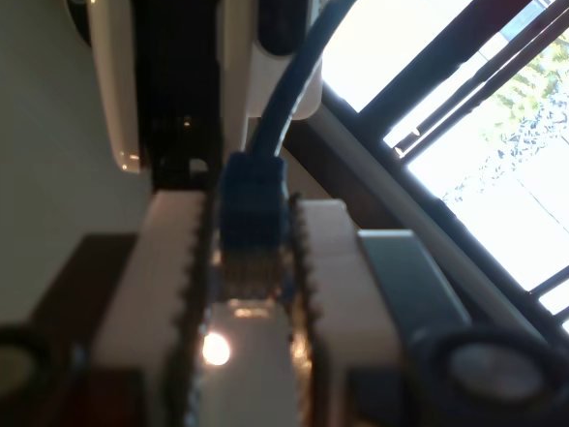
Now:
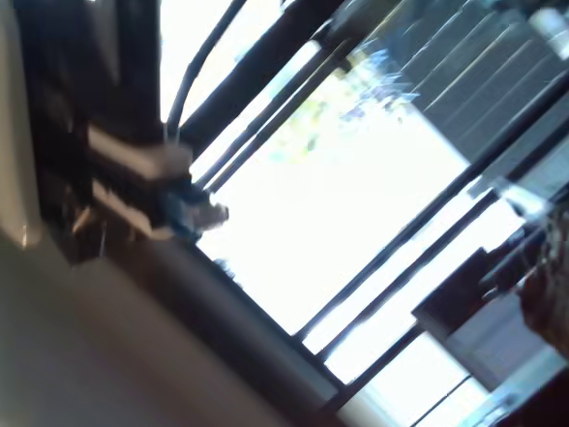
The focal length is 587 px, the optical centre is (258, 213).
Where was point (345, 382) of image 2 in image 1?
out of view
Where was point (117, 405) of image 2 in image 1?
hidden
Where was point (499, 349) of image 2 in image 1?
out of view
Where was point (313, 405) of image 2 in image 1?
hidden
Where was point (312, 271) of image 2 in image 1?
[547, 232]
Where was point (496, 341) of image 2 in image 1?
out of view
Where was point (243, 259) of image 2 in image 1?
[465, 210]
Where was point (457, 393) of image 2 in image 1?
out of view
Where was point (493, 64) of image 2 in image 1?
out of view
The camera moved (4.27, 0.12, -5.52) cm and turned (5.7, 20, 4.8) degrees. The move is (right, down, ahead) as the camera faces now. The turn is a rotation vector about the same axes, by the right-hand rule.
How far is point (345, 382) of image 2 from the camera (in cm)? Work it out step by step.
Match in image 1: out of view, so can't triangulate
Estimated depth ≈ 242.3 cm
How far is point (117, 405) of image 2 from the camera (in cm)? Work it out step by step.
Match in image 1: hidden, so can't triangulate
Estimated depth ≈ 214.5 cm
